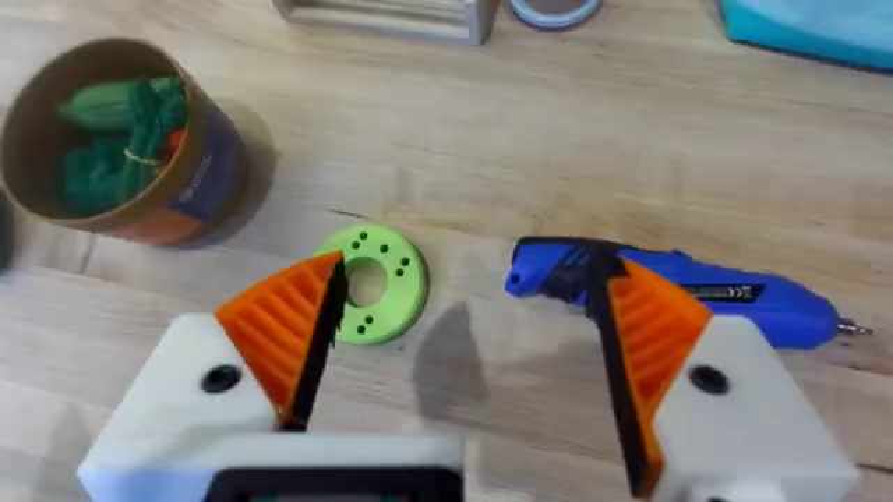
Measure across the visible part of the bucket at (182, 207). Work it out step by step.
Real span ≈ 13.4 cm
Opposite edges: (107, 234), (146, 44)
Span in the image = sqrt((146 - 107)^2 + (234 - 44)^2) = 194 px
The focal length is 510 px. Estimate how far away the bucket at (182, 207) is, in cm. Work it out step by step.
Depth = focal length * real span / span in the image = 510 * 13.4 / 194 = 35.2 cm
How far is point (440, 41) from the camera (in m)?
0.436
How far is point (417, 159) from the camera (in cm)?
41.0
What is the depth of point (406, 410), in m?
0.361
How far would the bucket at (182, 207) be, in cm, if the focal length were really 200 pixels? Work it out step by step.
Depth = focal length * real span / span in the image = 200 * 13.4 / 194 = 13.8 cm
